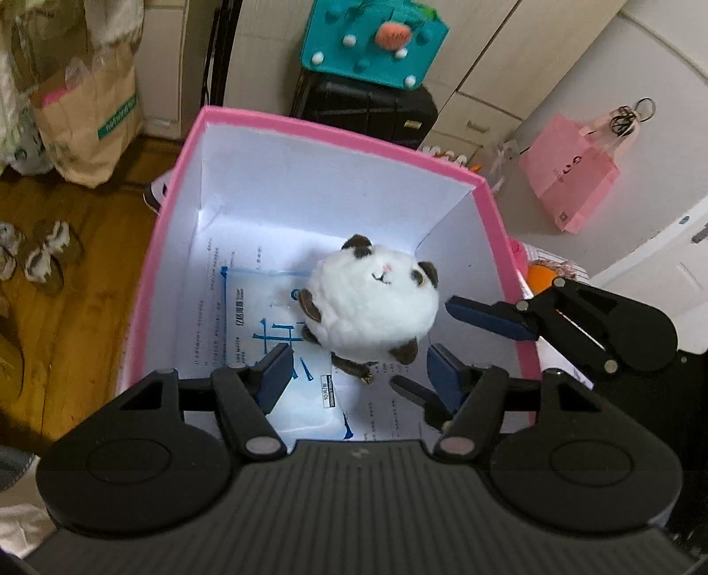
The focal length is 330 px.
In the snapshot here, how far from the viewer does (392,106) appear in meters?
0.69

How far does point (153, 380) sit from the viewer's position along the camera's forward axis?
0.08 meters

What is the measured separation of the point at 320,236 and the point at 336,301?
0.11 metres

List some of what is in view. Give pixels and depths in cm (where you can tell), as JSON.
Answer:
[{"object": "pink paper bag", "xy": [571, 176], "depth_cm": 77.3}, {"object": "pink box", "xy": [333, 134], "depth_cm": 18.2}, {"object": "brown paper bag", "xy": [89, 115]}, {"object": "blue wipes pack", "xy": [265, 319], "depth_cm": 20.4}, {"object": "black suitcase", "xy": [367, 110], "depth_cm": 69.6}, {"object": "round white plush toy", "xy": [371, 304], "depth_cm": 16.2}]

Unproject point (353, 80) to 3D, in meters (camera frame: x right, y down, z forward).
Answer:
(-0.007, -0.438, 0.651)

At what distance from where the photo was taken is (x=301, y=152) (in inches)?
7.56

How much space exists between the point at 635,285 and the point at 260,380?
115.6cm

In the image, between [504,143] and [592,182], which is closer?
[592,182]

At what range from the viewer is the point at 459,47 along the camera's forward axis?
2.440 ft

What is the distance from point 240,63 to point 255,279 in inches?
31.33

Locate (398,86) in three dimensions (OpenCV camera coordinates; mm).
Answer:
(98, -442, 679)

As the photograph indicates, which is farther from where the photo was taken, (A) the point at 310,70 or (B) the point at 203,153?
(A) the point at 310,70

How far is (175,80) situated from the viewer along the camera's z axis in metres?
0.79

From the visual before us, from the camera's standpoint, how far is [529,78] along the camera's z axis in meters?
0.84

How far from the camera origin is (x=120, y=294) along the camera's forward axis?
73.3 cm

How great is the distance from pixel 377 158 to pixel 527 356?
0.503ft

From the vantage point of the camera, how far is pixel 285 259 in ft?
0.81

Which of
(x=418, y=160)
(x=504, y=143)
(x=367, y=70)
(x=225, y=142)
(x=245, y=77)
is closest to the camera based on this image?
(x=225, y=142)
